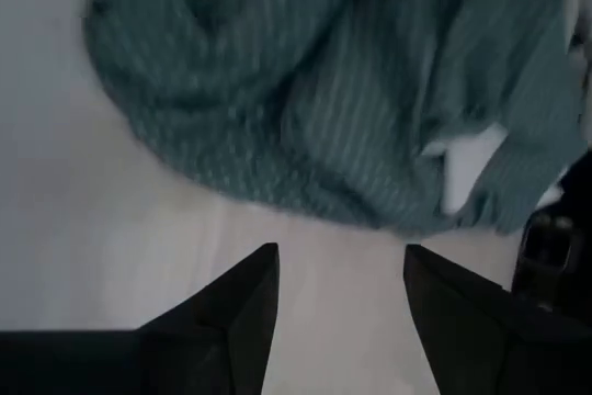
Input: Along the direction of approach, how far does the teal cloth located at <287, 97> lie ahead of the tips in centimeters?
Output: 10.8 cm
Input: Shift the hand to face the teal cloth located at <287, 97>: how much over and up or down in centimeters?
Output: left by 2.8 cm, then up by 4.2 cm
